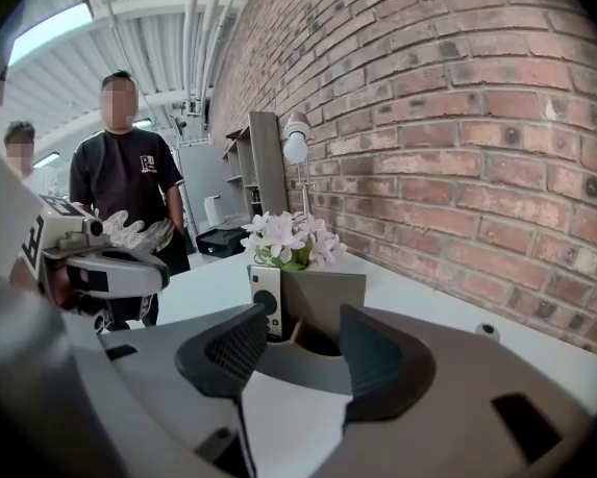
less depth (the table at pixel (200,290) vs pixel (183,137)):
table at pixel (200,290)
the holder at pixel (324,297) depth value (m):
0.189
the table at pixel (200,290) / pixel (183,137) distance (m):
3.826
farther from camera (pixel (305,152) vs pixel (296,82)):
pixel (296,82)
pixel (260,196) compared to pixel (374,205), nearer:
pixel (374,205)
